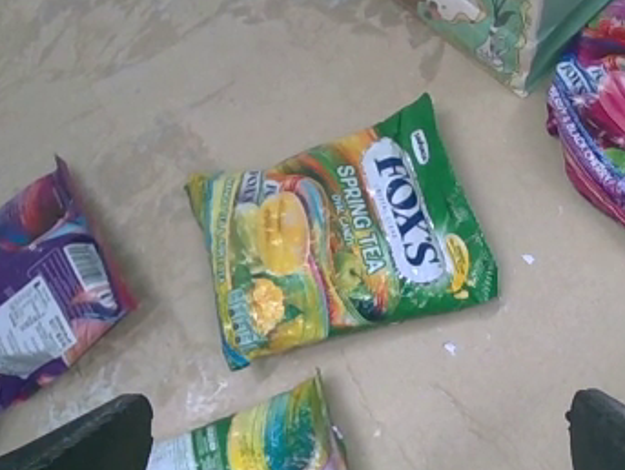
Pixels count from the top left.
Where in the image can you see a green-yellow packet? 343,228
